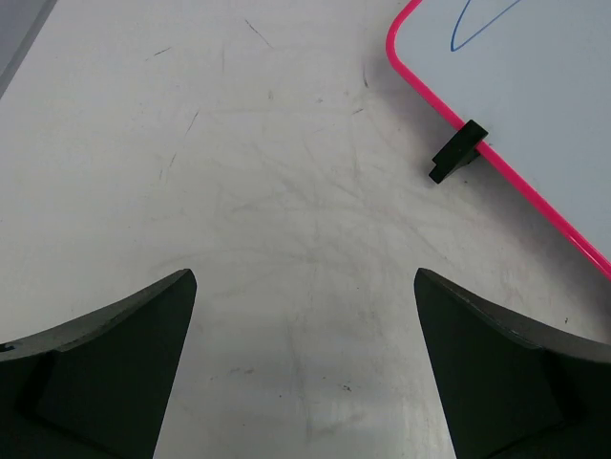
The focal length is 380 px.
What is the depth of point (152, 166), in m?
0.244
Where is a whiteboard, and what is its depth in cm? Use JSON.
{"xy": [520, 67], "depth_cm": 20.9}
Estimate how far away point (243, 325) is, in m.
0.203
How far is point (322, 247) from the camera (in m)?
0.221
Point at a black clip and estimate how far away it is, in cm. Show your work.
Position in the image: (456, 153)
Edge pixels: (433, 179), (483, 129)
Apparent size = sqrt((483 - 433)^2 + (179 - 129)^2) = 71 px
True size: about 3.9 cm
Distance from the camera = focal length * true size / apparent size = 380 * 3.9 / 71 = 20.9 cm
